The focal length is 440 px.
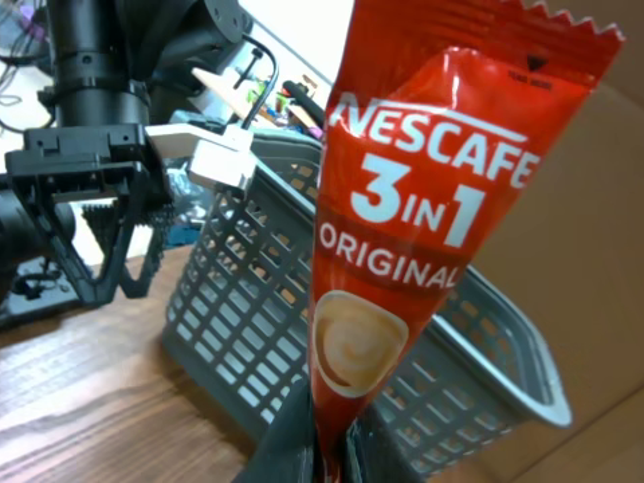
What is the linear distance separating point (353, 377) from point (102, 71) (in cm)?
28.4

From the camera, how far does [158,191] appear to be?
32.4cm

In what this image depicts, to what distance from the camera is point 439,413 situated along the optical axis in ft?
1.307

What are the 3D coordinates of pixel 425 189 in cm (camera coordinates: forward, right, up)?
(6.2, 1.5, 0.7)

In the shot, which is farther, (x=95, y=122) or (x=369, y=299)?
(x=95, y=122)

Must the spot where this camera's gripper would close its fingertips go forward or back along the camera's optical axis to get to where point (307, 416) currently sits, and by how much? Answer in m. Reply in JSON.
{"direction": "back", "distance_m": 0.021}

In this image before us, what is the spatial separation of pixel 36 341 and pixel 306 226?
30.3 cm

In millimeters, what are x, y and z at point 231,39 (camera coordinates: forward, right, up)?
(280, -58, 130)

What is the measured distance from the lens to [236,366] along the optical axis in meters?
0.489

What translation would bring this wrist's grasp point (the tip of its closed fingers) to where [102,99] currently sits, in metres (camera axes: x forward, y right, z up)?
(0.182, -0.140, 0.124)

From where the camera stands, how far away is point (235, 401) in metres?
0.503

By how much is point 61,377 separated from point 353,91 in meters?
0.478

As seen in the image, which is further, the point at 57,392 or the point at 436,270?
the point at 57,392

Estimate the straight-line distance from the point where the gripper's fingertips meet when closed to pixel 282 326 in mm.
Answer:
361

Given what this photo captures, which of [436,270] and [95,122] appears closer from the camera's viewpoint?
[436,270]

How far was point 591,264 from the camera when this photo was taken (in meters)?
0.656

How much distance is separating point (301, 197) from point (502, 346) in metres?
0.340

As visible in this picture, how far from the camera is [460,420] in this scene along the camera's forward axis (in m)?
0.392

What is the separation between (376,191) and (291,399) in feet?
0.141

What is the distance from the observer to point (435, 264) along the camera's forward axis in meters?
0.065

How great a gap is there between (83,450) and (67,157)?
29.0 centimetres

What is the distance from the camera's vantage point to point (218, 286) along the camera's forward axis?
0.469 m

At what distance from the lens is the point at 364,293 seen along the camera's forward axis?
0.067 metres

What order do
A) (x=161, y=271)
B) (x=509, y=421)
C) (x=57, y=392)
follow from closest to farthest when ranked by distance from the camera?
(x=509, y=421) < (x=57, y=392) < (x=161, y=271)

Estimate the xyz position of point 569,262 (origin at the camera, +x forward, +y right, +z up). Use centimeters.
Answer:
(66.7, 38.6, -3.2)

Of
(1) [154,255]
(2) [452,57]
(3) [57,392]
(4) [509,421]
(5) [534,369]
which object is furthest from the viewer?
(5) [534,369]

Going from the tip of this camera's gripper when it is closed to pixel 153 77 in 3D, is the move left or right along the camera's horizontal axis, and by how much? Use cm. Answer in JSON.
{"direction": "left", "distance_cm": 11.6}
